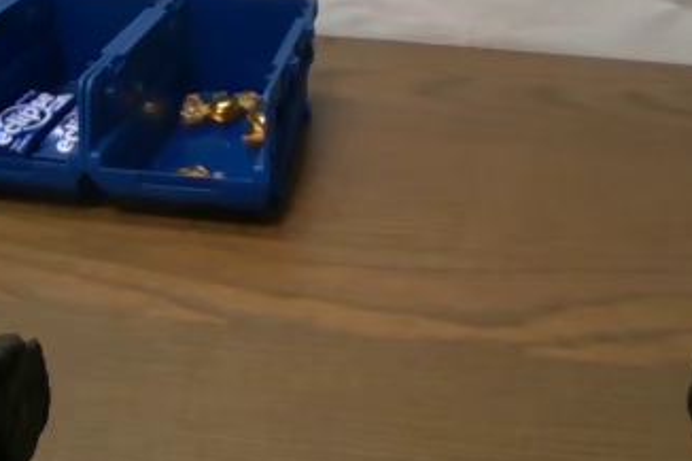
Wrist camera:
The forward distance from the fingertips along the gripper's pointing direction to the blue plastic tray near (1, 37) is 33 cm.
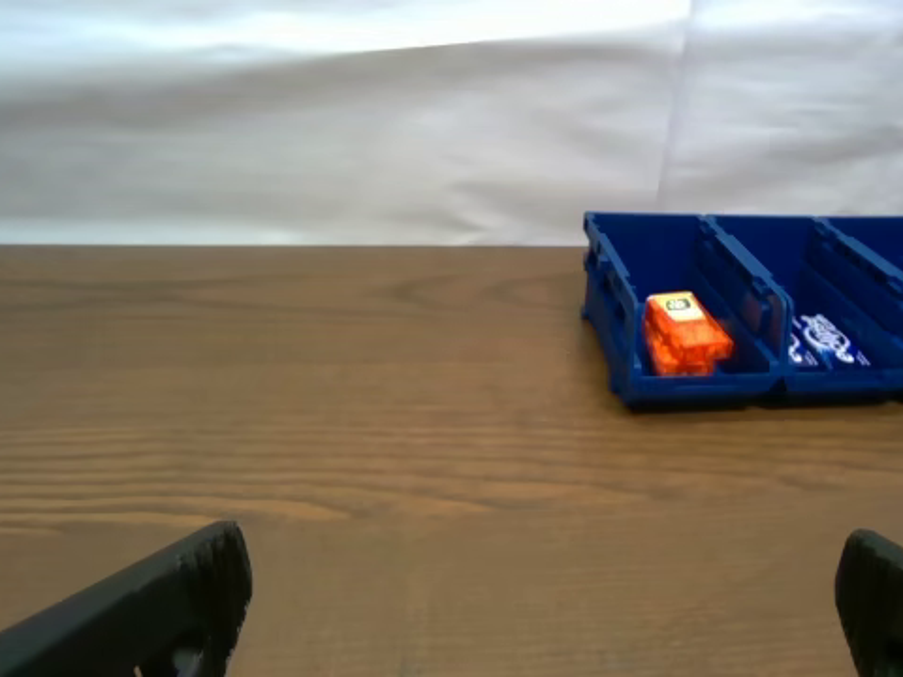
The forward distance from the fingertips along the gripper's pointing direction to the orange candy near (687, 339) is 29 cm.
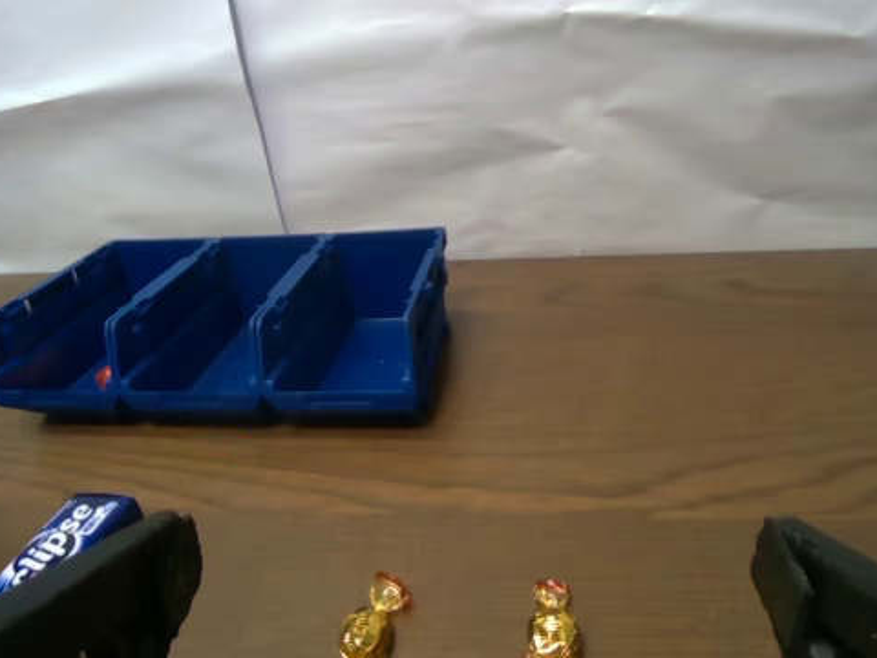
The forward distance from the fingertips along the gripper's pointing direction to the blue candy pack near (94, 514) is 15 cm.
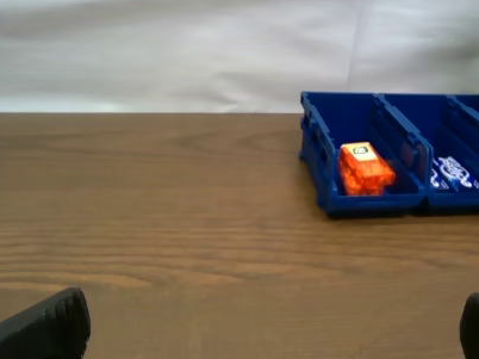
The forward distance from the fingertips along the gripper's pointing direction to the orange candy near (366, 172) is 29 cm.
